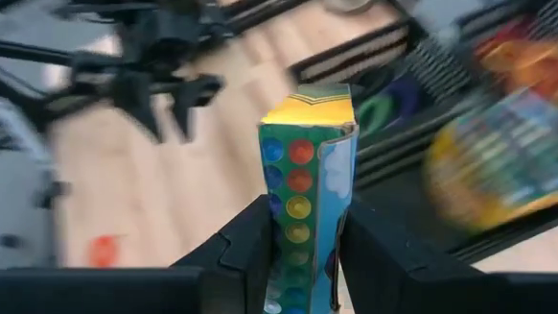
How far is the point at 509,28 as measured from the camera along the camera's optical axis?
1.097 ft

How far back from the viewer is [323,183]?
0.270 feet

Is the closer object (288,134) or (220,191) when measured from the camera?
(288,134)

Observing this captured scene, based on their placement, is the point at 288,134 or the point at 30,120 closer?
the point at 288,134

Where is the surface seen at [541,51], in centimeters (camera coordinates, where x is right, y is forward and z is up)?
(26.6, 31.1, 10.7)

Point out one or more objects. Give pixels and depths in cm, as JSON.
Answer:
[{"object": "upright crayon box", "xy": [306, 200], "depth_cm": 8.4}]

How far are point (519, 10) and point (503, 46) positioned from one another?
43 mm

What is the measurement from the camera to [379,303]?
0.072 metres

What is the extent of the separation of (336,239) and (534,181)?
0.586ft

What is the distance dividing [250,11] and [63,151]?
473 mm

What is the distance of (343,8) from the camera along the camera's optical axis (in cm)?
60.6

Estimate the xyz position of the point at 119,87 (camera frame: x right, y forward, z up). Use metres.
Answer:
(-0.176, 0.341, 0.076)

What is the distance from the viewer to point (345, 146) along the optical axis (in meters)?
0.080

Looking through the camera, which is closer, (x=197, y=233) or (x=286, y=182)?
(x=286, y=182)

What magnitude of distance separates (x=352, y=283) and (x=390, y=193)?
23.4 centimetres

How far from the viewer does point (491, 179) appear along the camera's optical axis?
20.5 centimetres

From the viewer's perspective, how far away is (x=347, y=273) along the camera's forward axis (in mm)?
94

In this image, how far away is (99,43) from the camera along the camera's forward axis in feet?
2.348
